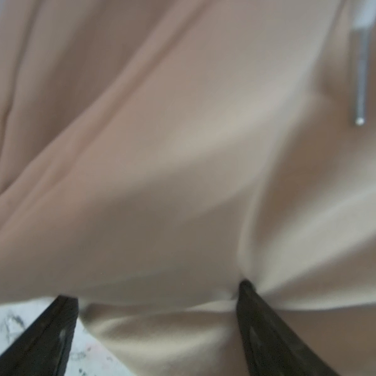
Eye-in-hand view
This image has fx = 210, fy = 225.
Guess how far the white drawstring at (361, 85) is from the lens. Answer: About 62 mm.
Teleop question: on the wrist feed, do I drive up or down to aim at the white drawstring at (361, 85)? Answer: Up.
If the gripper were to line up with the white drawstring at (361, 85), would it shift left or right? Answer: Right.
